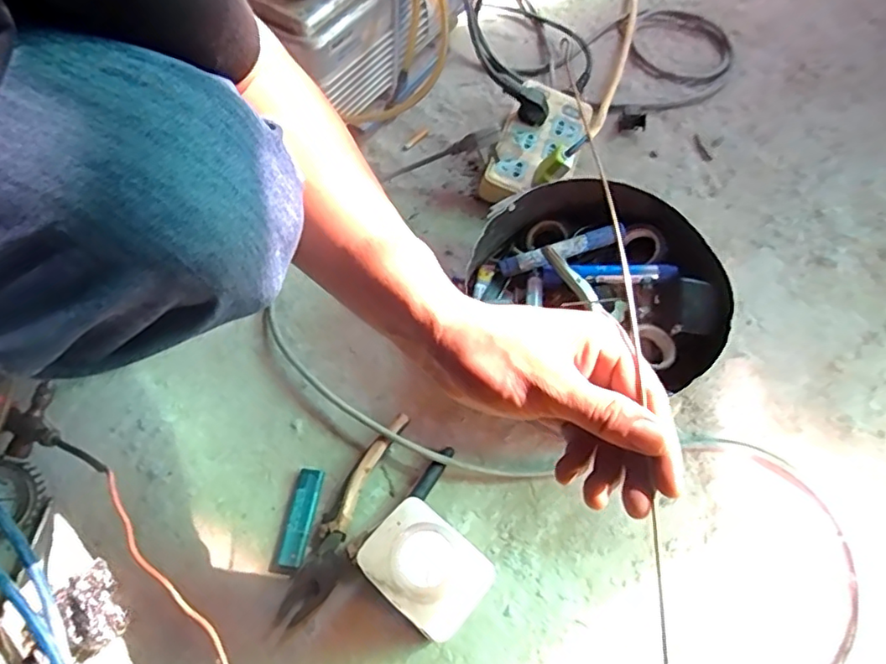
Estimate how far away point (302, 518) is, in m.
0.511
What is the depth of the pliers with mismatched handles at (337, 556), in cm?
51.0
